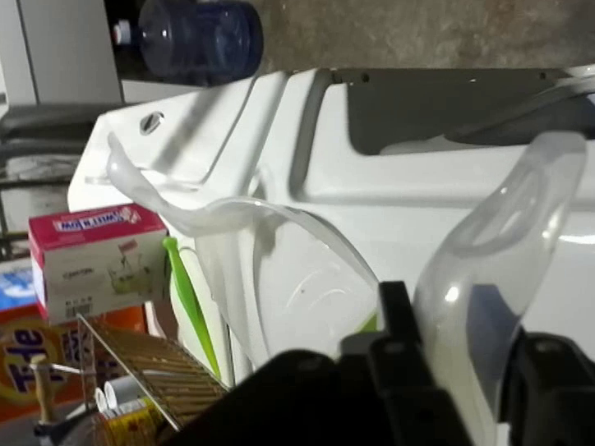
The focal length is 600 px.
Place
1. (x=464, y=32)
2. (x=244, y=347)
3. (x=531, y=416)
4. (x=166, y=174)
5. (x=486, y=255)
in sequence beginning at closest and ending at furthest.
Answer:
(x=531, y=416)
(x=486, y=255)
(x=244, y=347)
(x=166, y=174)
(x=464, y=32)

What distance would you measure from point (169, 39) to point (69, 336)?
1613mm

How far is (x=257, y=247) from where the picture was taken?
581 millimetres

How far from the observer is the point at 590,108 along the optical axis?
30.47 inches

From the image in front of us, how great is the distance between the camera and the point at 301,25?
7.040 ft

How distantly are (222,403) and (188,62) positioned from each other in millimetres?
2335

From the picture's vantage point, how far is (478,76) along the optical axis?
70.7cm

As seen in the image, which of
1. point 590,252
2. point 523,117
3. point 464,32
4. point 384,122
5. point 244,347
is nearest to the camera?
point 590,252

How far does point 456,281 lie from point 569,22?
1.338 metres

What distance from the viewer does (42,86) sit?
6.505 feet

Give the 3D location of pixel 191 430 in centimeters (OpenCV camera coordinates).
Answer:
(-1.8, 3.5, 10.1)

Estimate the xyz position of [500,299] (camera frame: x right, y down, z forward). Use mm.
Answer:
(53, 20, 153)

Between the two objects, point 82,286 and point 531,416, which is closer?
point 531,416

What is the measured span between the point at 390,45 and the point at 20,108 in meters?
1.158

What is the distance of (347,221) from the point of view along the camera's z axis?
467 millimetres

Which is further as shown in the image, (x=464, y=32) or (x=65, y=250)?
(x=464, y=32)

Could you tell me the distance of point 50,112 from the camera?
2.048 meters

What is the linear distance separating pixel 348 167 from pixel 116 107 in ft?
5.917

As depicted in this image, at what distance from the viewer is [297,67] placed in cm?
221.3

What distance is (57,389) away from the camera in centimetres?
83.6

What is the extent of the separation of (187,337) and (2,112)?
1739 mm

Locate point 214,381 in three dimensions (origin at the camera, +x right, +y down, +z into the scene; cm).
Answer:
(-9.4, 18.2, 68.7)

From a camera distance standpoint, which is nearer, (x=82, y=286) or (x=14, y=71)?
(x=82, y=286)
